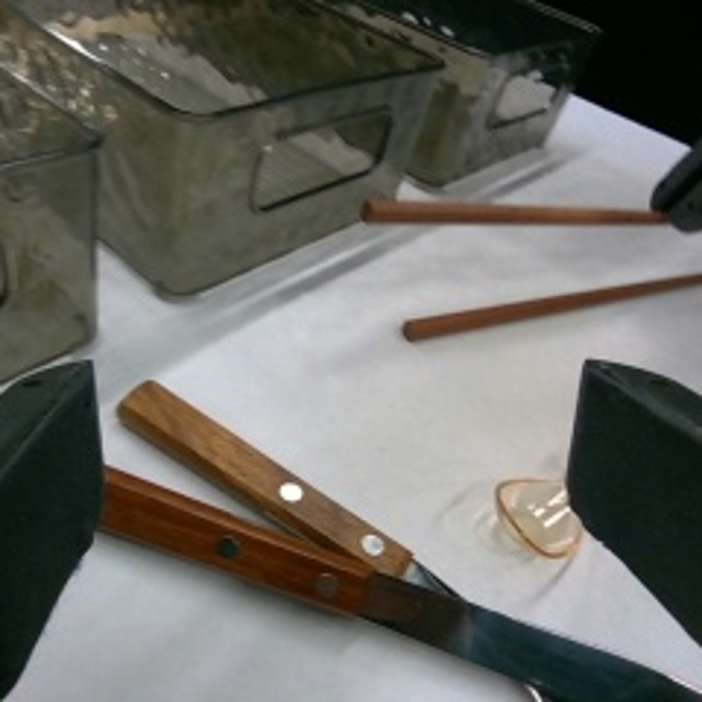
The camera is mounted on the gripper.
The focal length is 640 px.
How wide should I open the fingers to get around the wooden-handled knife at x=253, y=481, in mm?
approximately 14 millimetres

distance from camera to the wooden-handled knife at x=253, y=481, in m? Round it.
approximately 0.18 metres

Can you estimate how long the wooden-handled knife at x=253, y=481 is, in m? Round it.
approximately 0.10 metres

